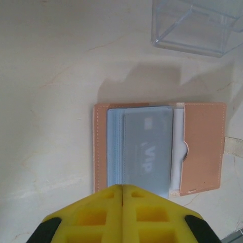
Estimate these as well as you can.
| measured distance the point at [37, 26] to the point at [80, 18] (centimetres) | 3.4 |
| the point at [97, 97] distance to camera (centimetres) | 16.9 |
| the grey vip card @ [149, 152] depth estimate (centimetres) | 18.7 |
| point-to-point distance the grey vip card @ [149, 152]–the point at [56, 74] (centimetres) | 10.5 |
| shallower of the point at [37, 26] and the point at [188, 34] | point at [37, 26] |
